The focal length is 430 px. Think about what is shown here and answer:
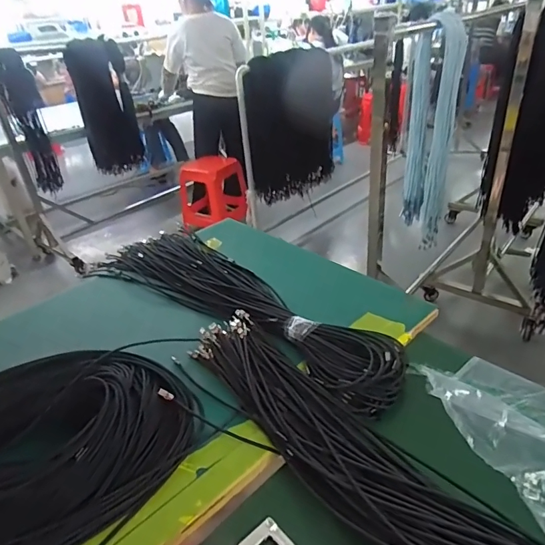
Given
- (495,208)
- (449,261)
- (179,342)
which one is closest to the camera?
(179,342)

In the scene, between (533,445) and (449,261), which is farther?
(449,261)

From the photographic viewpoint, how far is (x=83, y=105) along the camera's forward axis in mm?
2532

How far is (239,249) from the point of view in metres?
0.94

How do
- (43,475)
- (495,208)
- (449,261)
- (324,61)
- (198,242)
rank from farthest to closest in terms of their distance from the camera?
1. (324,61)
2. (449,261)
3. (495,208)
4. (198,242)
5. (43,475)

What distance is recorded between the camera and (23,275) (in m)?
2.58

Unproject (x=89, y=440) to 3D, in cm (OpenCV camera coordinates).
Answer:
(-20.8, 19.0, 49.0)

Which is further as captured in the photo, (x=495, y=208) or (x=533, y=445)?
(x=495, y=208)

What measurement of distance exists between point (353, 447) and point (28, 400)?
0.42m

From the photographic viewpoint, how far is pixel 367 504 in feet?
1.48

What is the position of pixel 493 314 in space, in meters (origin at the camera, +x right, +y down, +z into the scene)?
(0.990, 0.190, 1.941)

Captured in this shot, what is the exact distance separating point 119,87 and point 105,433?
2.60 meters

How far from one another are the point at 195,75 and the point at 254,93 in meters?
0.68

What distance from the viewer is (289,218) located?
2604 millimetres

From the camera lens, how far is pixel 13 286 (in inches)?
98.32

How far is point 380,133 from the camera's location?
1.26m

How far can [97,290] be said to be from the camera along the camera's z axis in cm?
89.9

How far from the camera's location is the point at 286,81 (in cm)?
223.2

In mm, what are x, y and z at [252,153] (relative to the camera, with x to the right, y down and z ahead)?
(-109, -638, 2314)

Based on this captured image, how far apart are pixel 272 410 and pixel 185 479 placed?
132 millimetres

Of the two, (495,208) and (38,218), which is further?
(38,218)

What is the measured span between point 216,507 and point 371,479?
17.6cm

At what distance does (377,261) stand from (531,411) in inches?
34.19
